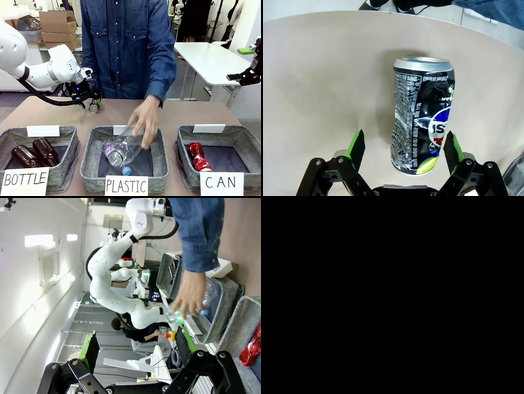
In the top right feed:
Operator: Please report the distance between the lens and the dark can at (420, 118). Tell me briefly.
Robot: Looks like 12.2 cm.
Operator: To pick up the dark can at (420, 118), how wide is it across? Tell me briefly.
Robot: About 5.0 cm across.
